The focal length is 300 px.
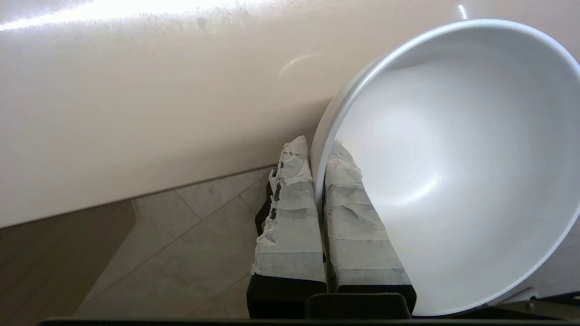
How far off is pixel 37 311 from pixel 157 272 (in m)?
0.653

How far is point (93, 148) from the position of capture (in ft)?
0.634

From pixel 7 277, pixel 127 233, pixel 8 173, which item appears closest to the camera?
pixel 8 173

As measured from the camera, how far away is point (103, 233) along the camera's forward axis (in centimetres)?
86.5

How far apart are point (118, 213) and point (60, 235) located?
29.2cm

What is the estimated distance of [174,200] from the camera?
3.768 ft

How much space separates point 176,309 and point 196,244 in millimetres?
348

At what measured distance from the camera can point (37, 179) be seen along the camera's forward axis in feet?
0.636

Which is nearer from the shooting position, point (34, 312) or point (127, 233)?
point (34, 312)

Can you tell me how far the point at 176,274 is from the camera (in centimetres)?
125.0

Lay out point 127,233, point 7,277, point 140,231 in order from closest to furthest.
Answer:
point 7,277 → point 127,233 → point 140,231

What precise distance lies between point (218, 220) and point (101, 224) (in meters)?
0.432

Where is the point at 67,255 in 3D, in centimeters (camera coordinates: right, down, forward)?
(-54.3, 21.2, 70.4)

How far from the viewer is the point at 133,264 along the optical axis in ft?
3.955

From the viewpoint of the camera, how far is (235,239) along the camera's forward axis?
4.070 ft

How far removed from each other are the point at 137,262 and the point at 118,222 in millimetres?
327

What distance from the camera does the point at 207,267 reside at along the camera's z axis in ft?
4.140

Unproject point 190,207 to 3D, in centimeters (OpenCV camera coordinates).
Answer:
(-39.8, 15.7, 116.6)

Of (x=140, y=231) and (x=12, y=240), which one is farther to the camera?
(x=140, y=231)

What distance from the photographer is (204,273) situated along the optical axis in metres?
1.269

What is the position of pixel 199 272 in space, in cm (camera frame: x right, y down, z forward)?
(-39.7, 45.4, 126.4)

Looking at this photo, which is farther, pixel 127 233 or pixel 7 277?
pixel 127 233

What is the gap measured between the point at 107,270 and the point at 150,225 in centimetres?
27.6
